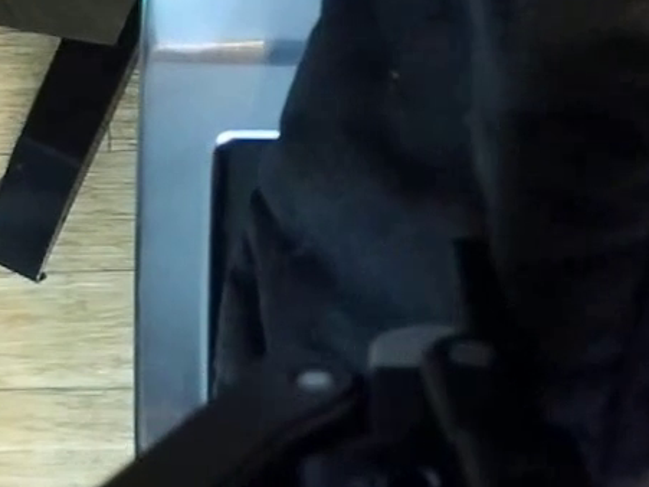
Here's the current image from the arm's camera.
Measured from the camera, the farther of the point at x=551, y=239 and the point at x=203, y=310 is the point at x=203, y=310.
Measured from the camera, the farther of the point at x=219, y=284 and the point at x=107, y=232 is the point at x=107, y=232.
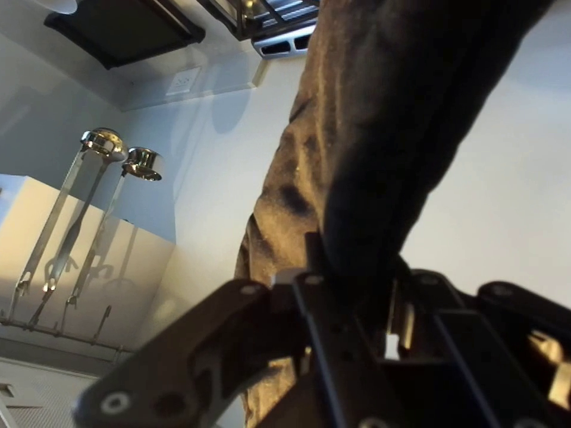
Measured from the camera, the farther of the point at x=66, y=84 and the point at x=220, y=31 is the point at x=66, y=84.
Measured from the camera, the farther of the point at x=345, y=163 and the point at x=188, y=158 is the point at x=188, y=158.
